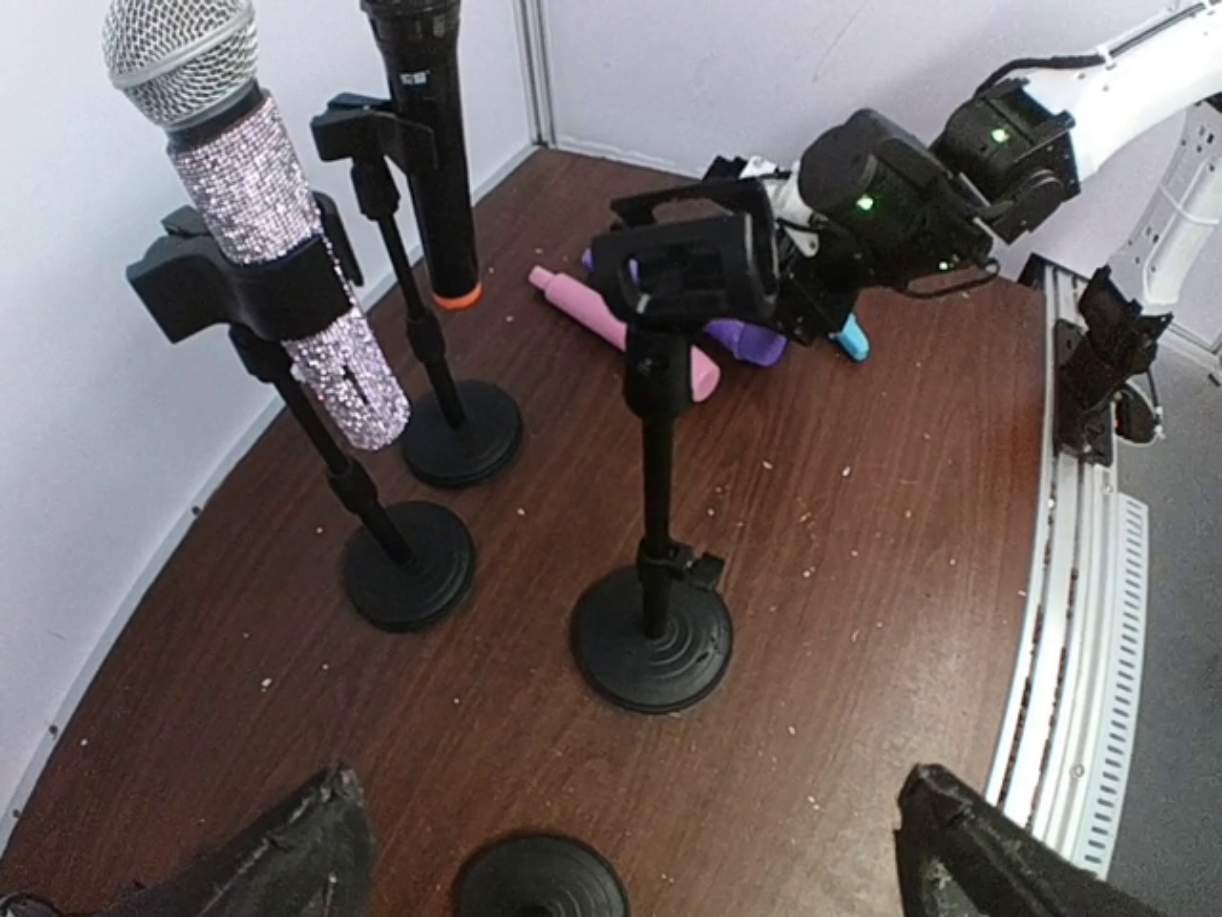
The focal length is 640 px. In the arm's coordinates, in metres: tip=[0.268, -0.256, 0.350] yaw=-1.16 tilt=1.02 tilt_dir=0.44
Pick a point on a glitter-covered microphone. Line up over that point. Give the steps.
Glitter-covered microphone: at (268, 230)
Spot straight below the gripper: (659, 848)
Gap right in the image ≈ -0.127 m
Gap up in the image ≈ 0.169 m
Image right, in the arm's axes = (cos(yaw), sin(yaw)) = (cos(-1.16), sin(-1.16)) = (0.399, -0.917)
Image up, in the arm's axes = (-sin(yaw), cos(yaw)) = (0.917, 0.399)
Move = gap right × image right + gap up × image up = -0.127 × (0.399, -0.917) + 0.169 × (0.917, 0.399) = (0.104, 0.184) m
Target = tip + move = (0.268, -0.256) + (0.104, 0.184) = (0.372, -0.072) m
Length of the move = √(0.104² + 0.184²) = 0.211 m
Already lined up (within 0.02 m)? 0.211 ≥ 0.02, so no
